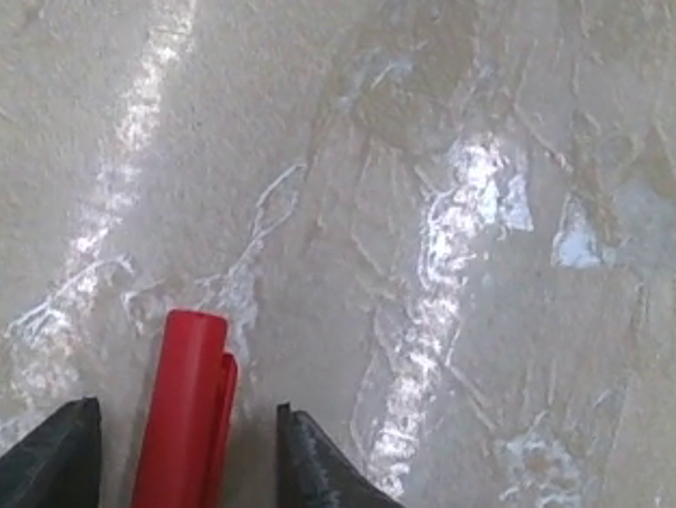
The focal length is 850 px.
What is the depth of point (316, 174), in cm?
15.9
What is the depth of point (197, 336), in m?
0.15
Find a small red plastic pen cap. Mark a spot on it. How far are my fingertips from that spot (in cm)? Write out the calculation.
Where the fingertips would meet: pixel (187, 431), depth ≈ 14.8 cm
Small red plastic pen cap: pixel (180, 459), depth ≈ 14.4 cm
Forward = object depth - fingertip depth = 14.4 - 14.8 = -0.4 cm
Right of the fingertips ≈ -0.1 cm
Down from the fingertips ≈ 0.4 cm
Total distance = sqrt(forward^2 + right^2 + down^2) = sqrt((-0.4)^2 + (-0.1)^2 + 0.4^2) = 0.6 cm
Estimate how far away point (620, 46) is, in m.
0.17
